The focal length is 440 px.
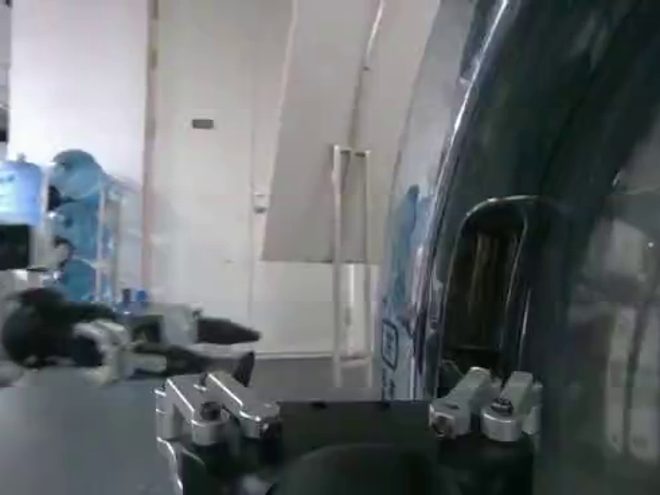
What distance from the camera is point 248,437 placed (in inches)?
5.26

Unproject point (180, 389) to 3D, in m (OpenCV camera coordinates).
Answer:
(-0.051, 0.048, 0.147)

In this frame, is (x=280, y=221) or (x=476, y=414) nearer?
(x=476, y=414)

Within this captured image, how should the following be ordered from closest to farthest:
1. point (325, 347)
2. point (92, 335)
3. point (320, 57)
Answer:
point (92, 335) → point (320, 57) → point (325, 347)

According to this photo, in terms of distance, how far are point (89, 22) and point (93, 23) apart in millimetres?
39

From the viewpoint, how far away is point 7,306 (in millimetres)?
357

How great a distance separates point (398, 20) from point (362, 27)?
0.406ft

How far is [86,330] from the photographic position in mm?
322

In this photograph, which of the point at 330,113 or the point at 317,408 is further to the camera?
the point at 330,113

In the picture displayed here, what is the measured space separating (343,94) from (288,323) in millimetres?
2441

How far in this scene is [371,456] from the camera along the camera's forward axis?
119mm

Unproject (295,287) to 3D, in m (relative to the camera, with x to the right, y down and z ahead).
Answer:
(-0.290, 0.327, 3.610)

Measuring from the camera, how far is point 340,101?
4.730 ft

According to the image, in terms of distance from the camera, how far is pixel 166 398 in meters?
0.15

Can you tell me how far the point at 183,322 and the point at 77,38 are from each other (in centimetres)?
469.1

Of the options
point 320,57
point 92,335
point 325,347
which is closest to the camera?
point 92,335

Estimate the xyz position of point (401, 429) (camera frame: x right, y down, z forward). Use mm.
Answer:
(23, 58, 138)

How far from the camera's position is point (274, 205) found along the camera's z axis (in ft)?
4.72

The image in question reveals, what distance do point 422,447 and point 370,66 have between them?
146.9cm

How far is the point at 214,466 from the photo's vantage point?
0.12m

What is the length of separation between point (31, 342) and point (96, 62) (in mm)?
4500

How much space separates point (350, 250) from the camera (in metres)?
1.54
